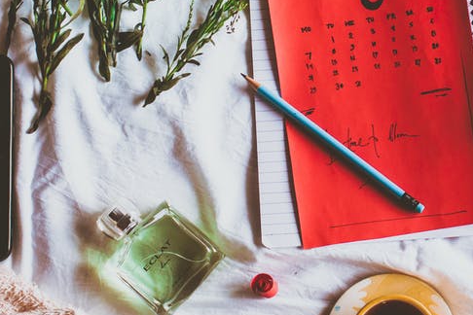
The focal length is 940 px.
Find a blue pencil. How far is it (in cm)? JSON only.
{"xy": [332, 142], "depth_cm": 65.4}
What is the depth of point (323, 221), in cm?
66.0
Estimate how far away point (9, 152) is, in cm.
65.4
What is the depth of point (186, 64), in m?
0.662
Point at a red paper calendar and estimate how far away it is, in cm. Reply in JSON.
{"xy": [380, 67], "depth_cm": 66.2}
